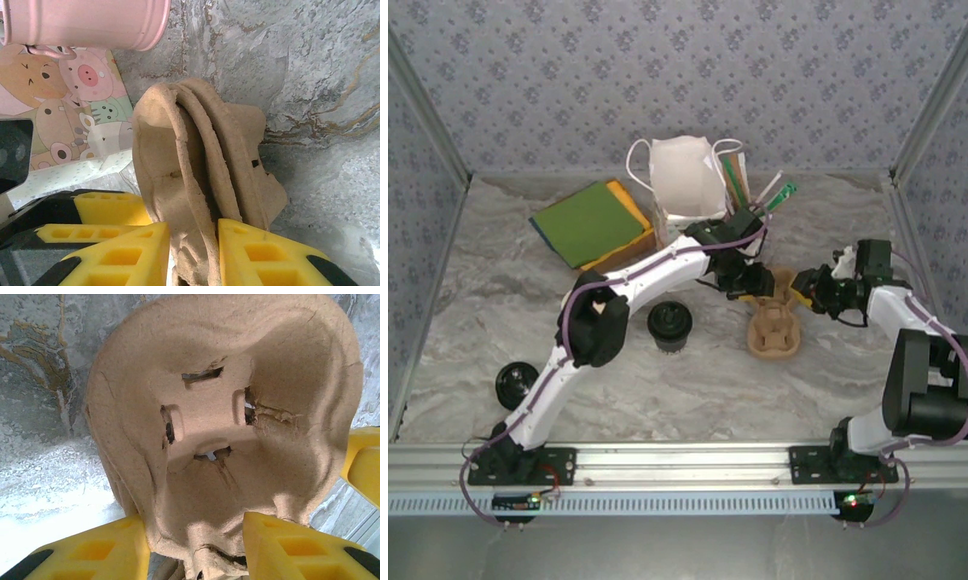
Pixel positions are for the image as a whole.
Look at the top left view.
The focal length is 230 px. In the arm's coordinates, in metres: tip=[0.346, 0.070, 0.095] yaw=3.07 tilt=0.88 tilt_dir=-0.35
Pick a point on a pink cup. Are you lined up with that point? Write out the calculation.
Pink cup: pixel (83, 23)
Going straight down, the gripper lands at: (270, 190)
Gap right in the image ≈ -0.127 m
Gap up in the image ≈ 0.103 m
Image right, in the arm's axes = (cos(yaw), sin(yaw)) = (cos(3.07), sin(3.07)) = (-0.997, 0.072)
Image up, in the arm's axes = (-sin(yaw), cos(yaw)) = (-0.072, -0.997)
Move = gap right × image right + gap up × image up = -0.127 × (-0.997, 0.072) + 0.103 × (-0.072, -0.997) = (0.119, -0.112) m
Goal = tip + move = (0.346, 0.070) + (0.119, -0.112) = (0.465, -0.042) m
Length of the move = √(0.119² + (-0.112)²) = 0.163 m
Lined up (within 0.02 m)? 0.163 ≥ 0.02, so no
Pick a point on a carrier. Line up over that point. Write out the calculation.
Carrier: pixel (202, 166)
Going straight down, the gripper lands at: (270, 190)
Gap right in the image ≈ -0.003 m
Gap up in the image ≈ 0.025 m
Image right, in the arm's axes = (cos(yaw), sin(yaw)) = (cos(3.07), sin(3.07)) = (-0.997, 0.072)
Image up, in the arm's axes = (-sin(yaw), cos(yaw)) = (-0.072, -0.997)
Move = gap right × image right + gap up × image up = -0.003 × (-0.997, 0.072) + 0.025 × (-0.072, -0.997) = (0.001, -0.025) m
Goal = tip + move = (0.346, 0.070) + (0.001, -0.025) = (0.347, 0.045) m
Length of the move = √(0.001² + (-0.025)²) = 0.025 m
Already lined up (within 0.02 m)? 0.025 ≥ 0.02, so no
